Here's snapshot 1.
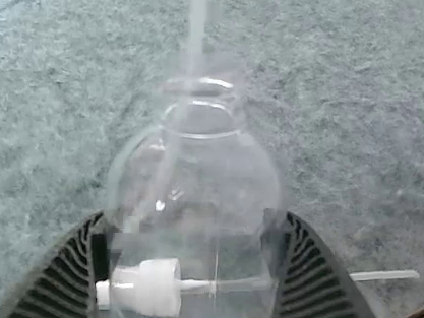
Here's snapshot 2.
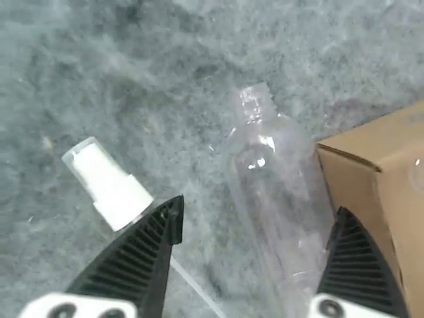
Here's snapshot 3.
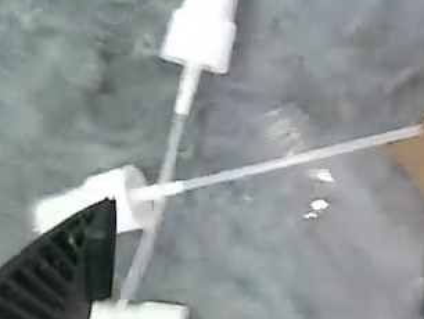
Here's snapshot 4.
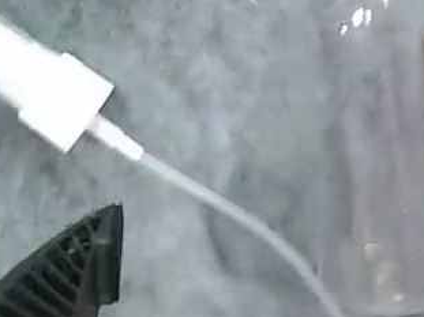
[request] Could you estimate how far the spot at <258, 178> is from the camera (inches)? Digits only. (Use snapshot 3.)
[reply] 9.2
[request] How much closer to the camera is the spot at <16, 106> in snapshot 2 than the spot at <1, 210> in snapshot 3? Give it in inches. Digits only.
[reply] 3.7
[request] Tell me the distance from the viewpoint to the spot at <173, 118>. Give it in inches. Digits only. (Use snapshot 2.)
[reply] 6.0
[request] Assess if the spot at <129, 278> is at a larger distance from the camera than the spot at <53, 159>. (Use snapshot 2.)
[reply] no
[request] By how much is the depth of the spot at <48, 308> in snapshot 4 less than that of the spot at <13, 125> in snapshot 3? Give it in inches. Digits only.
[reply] 5.0
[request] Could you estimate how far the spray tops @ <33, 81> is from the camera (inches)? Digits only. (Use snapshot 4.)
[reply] 6.4
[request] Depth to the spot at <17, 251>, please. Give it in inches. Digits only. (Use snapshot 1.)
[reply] 8.2
